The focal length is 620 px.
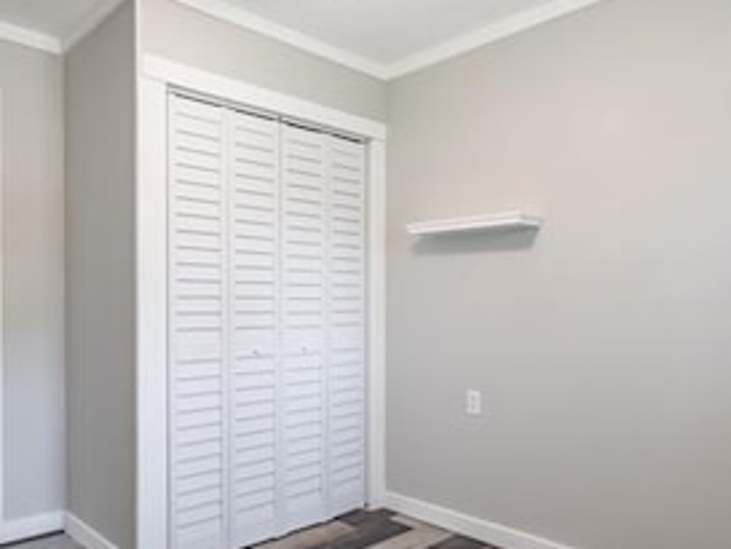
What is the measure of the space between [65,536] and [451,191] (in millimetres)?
2538

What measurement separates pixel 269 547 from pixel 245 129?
193cm

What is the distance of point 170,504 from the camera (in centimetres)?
245

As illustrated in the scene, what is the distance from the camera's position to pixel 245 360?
2780 millimetres

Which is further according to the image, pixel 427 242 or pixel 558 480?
pixel 427 242

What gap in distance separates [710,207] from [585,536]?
1.40m

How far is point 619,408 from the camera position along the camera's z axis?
8.47 ft

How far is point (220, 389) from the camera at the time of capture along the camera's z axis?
2.68 metres

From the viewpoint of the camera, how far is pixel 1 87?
109 inches

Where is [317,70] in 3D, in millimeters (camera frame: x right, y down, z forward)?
(-273, -999, 3156)

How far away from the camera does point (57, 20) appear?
2.77 meters

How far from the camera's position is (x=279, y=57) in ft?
9.79

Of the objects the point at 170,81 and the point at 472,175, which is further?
the point at 472,175

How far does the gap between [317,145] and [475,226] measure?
0.90 metres

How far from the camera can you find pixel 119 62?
255 cm

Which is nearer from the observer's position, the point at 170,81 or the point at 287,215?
the point at 170,81

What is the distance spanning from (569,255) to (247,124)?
5.01ft

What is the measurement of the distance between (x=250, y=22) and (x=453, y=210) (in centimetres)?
130

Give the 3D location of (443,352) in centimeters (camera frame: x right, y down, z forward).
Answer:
(36, 41, 317)

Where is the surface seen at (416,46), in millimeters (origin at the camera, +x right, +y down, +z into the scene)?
(220, -1135, 3274)

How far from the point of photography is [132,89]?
245 cm
